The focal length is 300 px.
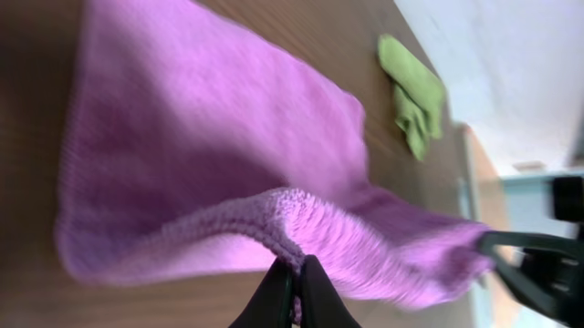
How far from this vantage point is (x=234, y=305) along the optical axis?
0.634ft

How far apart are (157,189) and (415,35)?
740mm

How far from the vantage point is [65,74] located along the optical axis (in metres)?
0.136

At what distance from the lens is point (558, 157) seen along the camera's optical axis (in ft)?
5.236

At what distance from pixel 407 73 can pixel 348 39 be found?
14.5 centimetres

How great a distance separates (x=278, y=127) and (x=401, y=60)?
324 mm

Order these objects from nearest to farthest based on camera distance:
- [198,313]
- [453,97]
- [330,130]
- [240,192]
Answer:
[198,313] → [240,192] → [330,130] → [453,97]

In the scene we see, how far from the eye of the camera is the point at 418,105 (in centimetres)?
53.1

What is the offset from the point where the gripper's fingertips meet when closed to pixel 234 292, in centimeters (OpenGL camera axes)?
(-3.9, -5.1, -9.9)

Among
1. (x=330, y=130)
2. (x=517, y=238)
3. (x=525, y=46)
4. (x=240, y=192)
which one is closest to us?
(x=240, y=192)

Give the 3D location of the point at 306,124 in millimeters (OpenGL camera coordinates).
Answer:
(11, 38, -280)

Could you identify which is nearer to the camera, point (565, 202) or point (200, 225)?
point (200, 225)

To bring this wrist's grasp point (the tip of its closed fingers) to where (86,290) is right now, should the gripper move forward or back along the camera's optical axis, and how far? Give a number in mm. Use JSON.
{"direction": "forward", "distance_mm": 36}

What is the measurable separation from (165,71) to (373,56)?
37.2 centimetres

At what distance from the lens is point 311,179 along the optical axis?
27.4 cm

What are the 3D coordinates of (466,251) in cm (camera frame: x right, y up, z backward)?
(14.3, -7.2, -24.4)

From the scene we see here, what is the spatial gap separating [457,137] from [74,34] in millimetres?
1273

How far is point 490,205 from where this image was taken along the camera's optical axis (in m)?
1.481

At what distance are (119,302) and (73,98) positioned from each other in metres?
0.100

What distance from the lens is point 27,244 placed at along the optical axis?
0.388 feet

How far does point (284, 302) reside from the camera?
0.213 ft

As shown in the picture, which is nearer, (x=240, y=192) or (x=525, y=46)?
(x=240, y=192)

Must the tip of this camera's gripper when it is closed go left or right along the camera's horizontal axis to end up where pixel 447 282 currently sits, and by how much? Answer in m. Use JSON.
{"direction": "right", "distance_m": 0.119}

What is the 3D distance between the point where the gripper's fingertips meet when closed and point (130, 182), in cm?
10.2

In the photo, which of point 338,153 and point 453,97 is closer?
point 338,153

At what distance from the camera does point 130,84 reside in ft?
0.516

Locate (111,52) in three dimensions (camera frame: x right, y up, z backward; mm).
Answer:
(-95, 59, -153)
